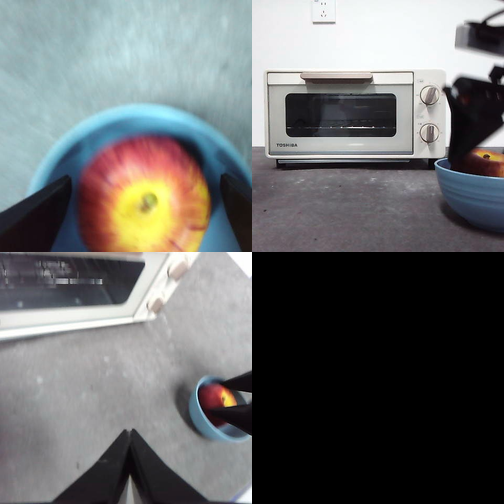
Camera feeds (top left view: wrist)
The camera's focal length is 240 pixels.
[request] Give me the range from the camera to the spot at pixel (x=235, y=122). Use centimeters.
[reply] The camera is 17.5 cm from the spot at pixel (x=235, y=122).
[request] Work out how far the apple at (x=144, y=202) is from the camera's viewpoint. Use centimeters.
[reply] Estimated at 11.0 cm.
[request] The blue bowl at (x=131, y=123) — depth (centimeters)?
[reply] 13.7 cm, roughly.
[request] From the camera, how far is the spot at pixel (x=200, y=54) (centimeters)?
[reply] Around 19.2 cm.
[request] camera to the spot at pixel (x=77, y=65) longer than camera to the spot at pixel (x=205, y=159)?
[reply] yep
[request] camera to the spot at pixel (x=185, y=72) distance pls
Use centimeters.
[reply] Roughly 19.0 cm.
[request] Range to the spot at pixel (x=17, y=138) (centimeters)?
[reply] I'd say 20.0 cm.
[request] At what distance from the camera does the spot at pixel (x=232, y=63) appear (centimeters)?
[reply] Roughly 18.6 cm from the viewpoint.
